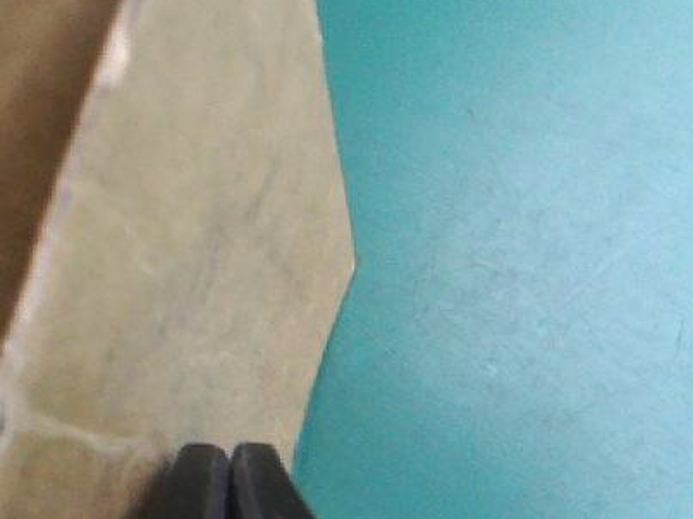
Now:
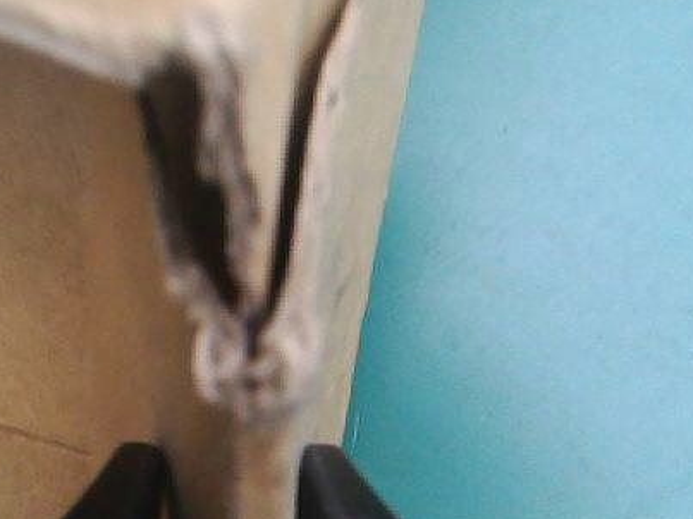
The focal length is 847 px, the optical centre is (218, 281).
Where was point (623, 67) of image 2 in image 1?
out of view
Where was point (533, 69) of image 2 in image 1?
out of view
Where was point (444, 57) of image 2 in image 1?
out of view
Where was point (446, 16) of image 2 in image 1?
out of view
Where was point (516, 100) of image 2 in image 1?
out of view
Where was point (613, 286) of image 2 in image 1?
out of view
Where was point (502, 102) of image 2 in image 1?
out of view
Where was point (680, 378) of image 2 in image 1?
out of view
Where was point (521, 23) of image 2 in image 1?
out of view
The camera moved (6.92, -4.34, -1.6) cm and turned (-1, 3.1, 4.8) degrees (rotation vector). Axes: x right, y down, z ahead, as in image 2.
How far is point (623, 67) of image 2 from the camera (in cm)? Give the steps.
In image 1: out of view, so can't triangulate
Depth ≈ 23.6 cm
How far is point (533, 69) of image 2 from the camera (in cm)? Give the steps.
In image 1: out of view, so can't triangulate
Depth ≈ 24.2 cm
